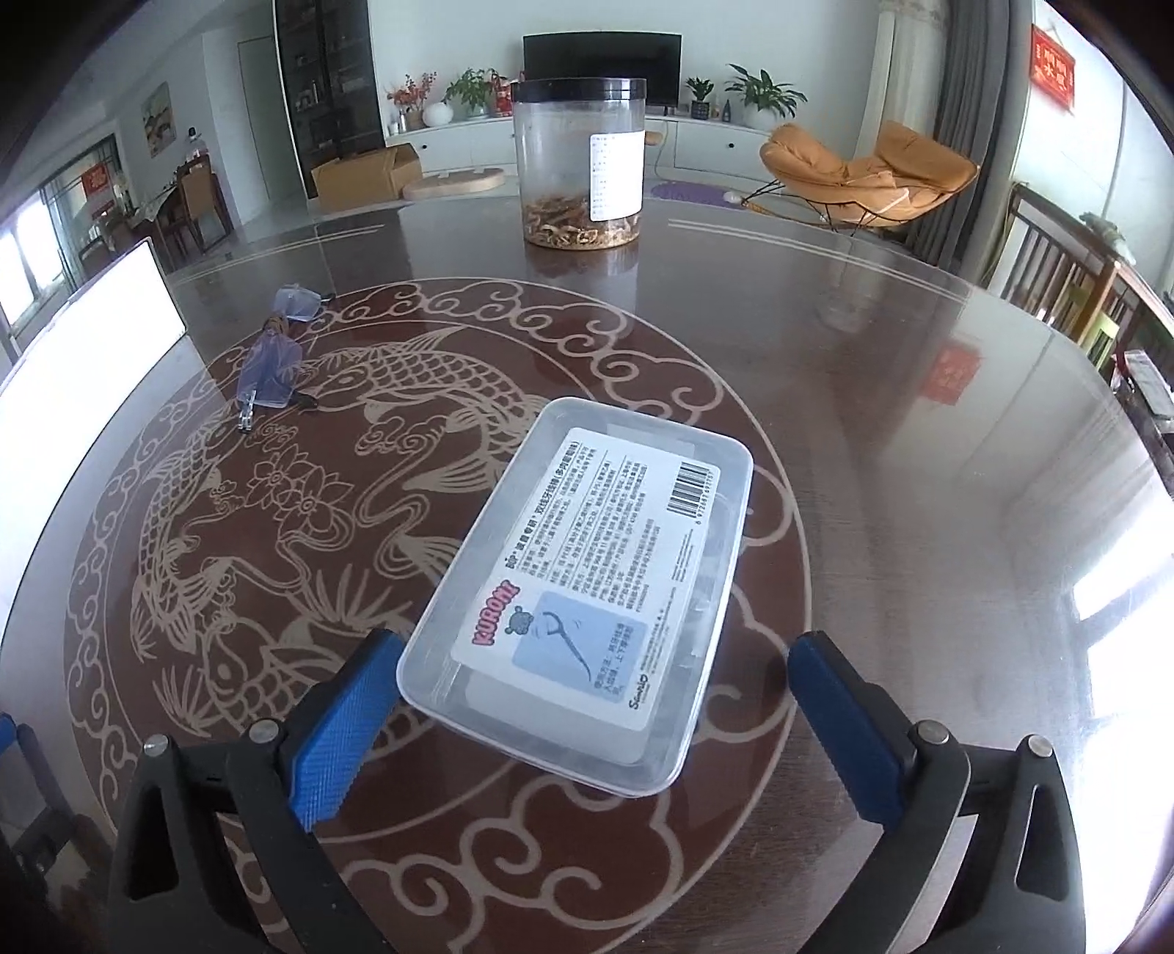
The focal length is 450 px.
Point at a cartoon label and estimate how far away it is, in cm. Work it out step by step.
Position in the image: (577, 614)
Edge pixels: (505, 539), (687, 603)
Apparent size = √((687 − 505)² + (603 − 539)²) = 193 px
True size ≈ 4.0 cm
Distance = focal length × true size ÷ apparent size = 450 × 4.0 ÷ 193 = 9.3 cm
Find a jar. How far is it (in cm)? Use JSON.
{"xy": [577, 130], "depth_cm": 19.9}
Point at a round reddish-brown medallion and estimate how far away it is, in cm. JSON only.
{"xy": [238, 561], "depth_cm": 12.7}
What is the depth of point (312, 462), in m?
0.154
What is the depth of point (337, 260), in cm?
28.6
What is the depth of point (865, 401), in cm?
17.5
